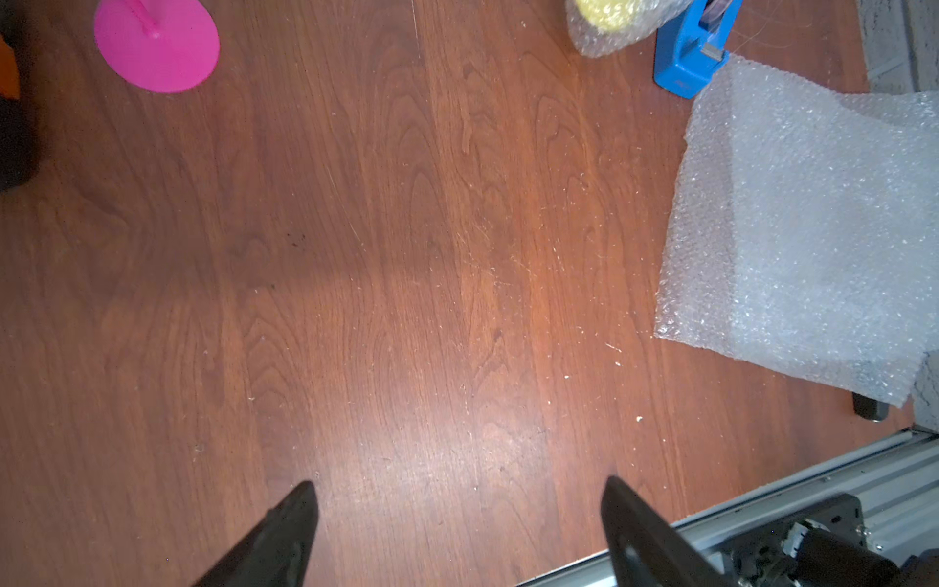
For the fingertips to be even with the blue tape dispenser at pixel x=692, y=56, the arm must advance 311 mm.
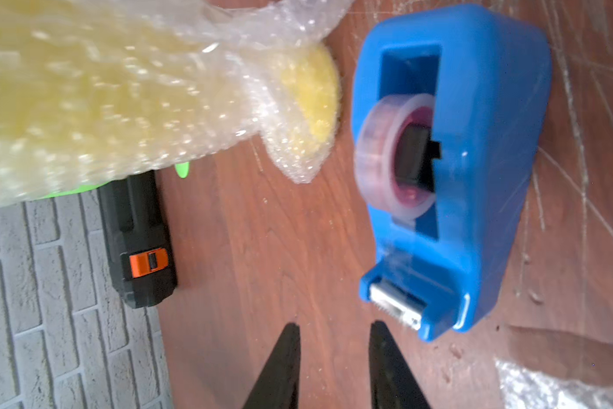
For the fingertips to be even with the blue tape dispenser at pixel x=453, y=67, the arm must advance 28 mm.
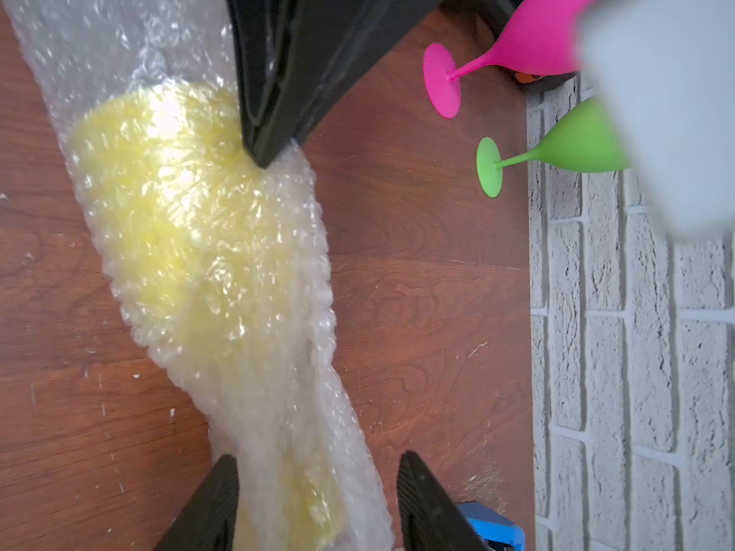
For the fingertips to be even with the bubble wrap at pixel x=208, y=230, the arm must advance 46 mm.
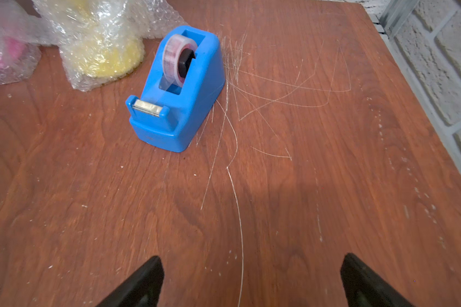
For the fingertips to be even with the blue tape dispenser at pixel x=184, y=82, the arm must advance 118 mm.
